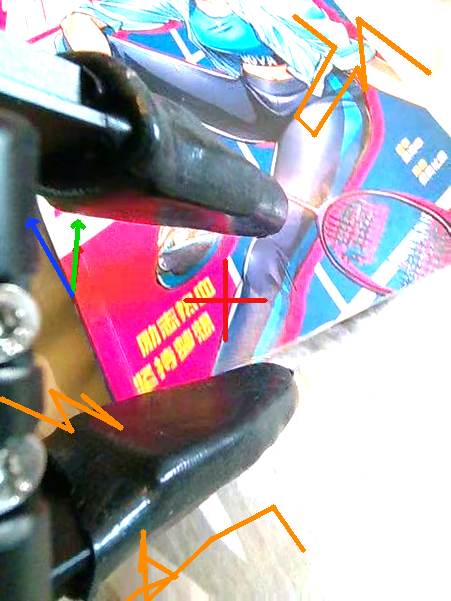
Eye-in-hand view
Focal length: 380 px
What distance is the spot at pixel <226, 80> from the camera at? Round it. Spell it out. Six inches.
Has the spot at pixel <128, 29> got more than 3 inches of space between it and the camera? Yep.
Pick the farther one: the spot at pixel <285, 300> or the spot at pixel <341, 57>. The spot at pixel <341, 57>.
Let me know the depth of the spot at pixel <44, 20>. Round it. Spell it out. Five inches.
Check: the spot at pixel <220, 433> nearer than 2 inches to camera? Nope.
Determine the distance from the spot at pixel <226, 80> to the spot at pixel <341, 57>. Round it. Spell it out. Two inches.
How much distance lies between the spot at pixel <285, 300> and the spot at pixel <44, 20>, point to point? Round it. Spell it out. Five inches.
